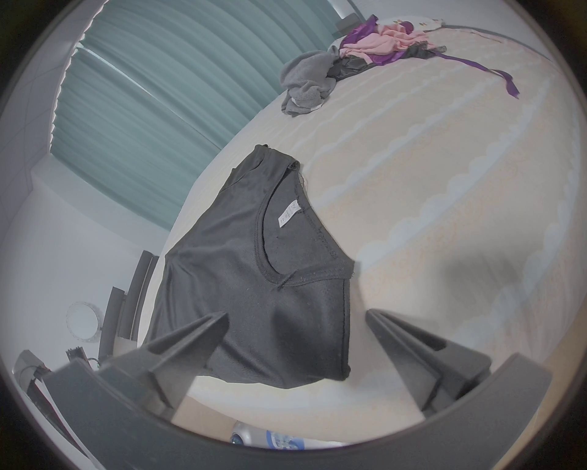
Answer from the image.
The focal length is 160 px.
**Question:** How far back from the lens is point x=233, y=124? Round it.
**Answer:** 1.28 metres

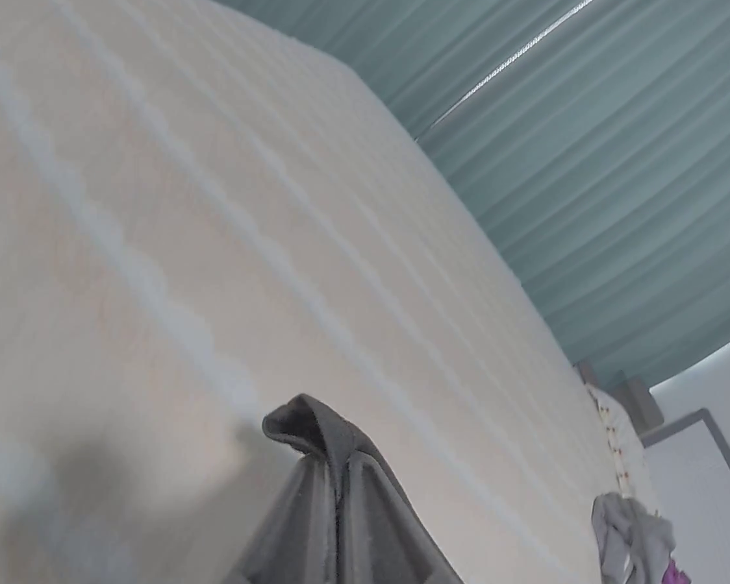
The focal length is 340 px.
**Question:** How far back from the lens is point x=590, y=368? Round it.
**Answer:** 1.51 metres

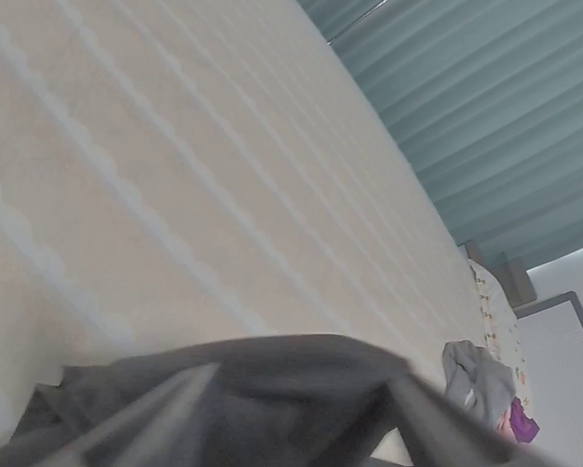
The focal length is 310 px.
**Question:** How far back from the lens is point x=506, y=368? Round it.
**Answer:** 0.51 metres

